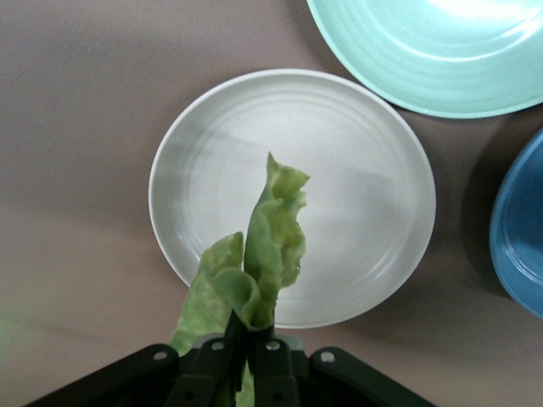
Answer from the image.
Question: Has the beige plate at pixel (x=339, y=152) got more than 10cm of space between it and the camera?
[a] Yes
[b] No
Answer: [a]

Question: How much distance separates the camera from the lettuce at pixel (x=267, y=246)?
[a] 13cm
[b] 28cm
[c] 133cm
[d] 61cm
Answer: [a]

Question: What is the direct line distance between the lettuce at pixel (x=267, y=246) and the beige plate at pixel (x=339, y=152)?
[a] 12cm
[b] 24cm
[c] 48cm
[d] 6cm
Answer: [a]

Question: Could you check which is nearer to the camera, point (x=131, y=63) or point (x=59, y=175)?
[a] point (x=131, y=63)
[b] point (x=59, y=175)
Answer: [a]

